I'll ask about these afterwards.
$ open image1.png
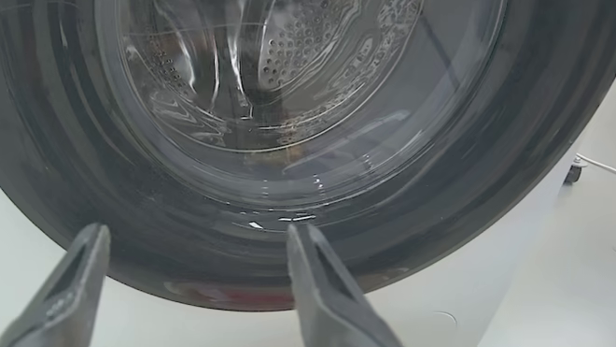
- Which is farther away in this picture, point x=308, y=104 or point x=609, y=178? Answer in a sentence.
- It's point x=609, y=178.
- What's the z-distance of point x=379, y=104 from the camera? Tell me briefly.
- Roughly 0.438 m.
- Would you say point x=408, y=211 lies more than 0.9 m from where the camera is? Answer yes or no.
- no
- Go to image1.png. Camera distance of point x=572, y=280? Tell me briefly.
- About 0.933 m from the camera.
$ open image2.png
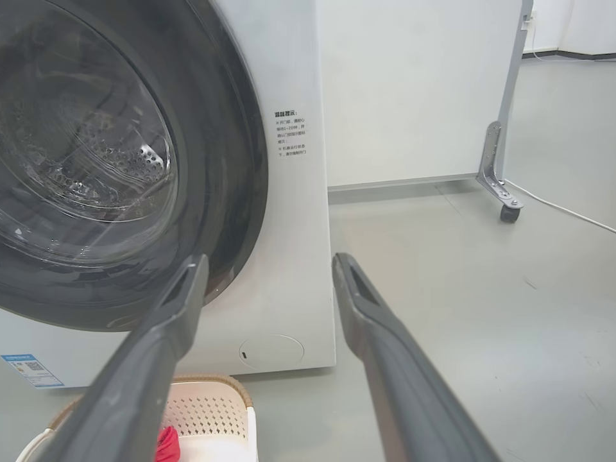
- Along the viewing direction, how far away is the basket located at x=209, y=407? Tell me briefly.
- Somewhere near 0.435 m.
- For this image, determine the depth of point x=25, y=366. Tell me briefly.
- Estimated at 0.495 m.
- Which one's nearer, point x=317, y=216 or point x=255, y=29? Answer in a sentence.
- Point x=255, y=29 is closest.
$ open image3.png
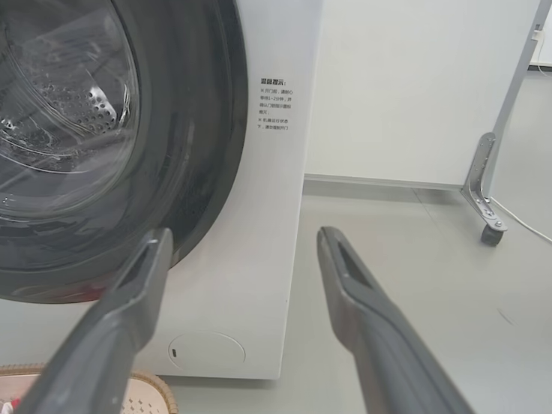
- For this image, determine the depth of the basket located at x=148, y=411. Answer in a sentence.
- The camera is 0.421 m from the basket located at x=148, y=411.
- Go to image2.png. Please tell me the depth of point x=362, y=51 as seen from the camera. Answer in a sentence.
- Point x=362, y=51 sits about 0.821 m away.
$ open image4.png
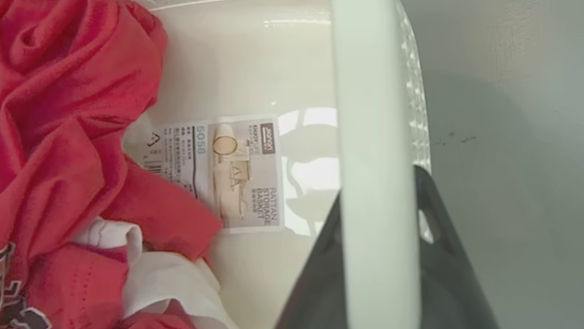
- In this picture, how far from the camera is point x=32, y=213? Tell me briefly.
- About 0.197 m.
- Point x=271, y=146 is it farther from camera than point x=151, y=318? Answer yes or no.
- yes
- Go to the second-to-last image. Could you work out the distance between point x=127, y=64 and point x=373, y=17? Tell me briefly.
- Best guess: 0.670 m.
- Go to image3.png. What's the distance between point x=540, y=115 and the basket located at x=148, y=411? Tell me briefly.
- Straight line: 2.323 m.
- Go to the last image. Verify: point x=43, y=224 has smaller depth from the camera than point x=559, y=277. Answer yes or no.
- yes
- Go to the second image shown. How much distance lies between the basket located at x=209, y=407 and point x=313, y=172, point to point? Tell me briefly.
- About 0.364 m, straight-line.
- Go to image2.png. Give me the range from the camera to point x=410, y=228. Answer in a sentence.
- That's 0.956 m.
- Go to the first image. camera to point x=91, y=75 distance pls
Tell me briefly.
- About 0.299 m from the camera.
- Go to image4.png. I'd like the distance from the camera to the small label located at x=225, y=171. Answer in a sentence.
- The small label located at x=225, y=171 sits about 0.258 m away.
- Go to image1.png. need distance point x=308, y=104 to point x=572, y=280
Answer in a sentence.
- My estimate is 0.743 m.
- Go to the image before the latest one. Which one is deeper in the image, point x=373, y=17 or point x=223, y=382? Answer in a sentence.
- It's point x=373, y=17.
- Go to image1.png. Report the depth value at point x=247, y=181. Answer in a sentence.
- The camera is 0.404 m from point x=247, y=181.
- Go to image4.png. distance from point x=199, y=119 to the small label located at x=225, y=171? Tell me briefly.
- About 0.029 m, straight-line.
